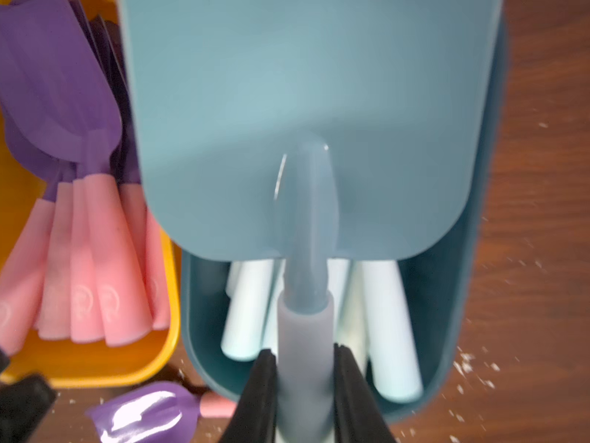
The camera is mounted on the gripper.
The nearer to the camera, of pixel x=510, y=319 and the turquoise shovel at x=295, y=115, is the turquoise shovel at x=295, y=115.
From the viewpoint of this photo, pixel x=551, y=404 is 21.8cm away.
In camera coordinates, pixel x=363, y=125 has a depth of 7.5cm.
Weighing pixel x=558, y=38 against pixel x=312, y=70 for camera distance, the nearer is pixel x=312, y=70.
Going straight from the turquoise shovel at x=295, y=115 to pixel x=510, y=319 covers 25.4cm.
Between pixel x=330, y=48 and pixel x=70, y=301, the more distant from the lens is pixel x=70, y=301.
